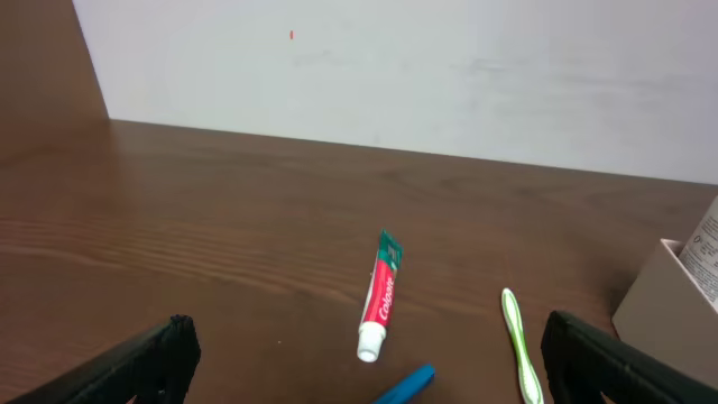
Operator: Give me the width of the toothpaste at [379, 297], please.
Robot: 2.3 centimeters
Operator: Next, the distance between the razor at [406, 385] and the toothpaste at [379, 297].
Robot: 7.5 centimeters
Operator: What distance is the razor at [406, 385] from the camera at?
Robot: 24.7 centimeters
